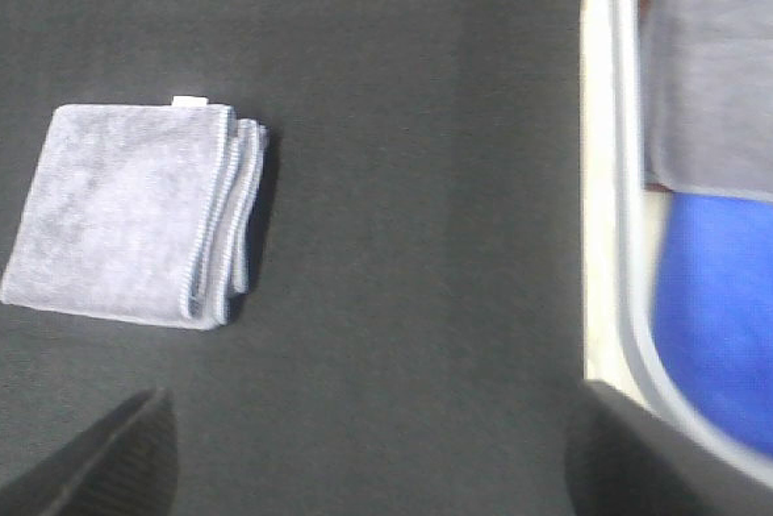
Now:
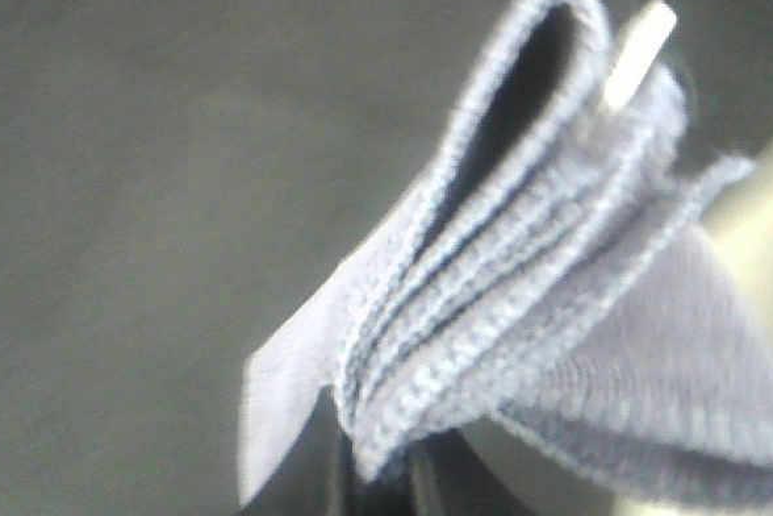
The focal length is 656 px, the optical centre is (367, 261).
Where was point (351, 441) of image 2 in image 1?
moved
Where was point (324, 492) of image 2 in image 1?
on the gripper
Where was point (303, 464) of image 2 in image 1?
on the gripper
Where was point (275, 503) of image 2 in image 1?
on the gripper
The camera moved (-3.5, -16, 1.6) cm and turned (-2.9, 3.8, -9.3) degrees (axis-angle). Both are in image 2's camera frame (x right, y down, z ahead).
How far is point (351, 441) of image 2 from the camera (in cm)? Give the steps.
Match in image 1: it moved, so can't triangulate
Estimated depth ≈ 9.5 cm
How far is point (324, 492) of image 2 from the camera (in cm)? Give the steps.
Match in image 1: it moves with the camera, so can't triangulate
Estimated depth ≈ 8.1 cm
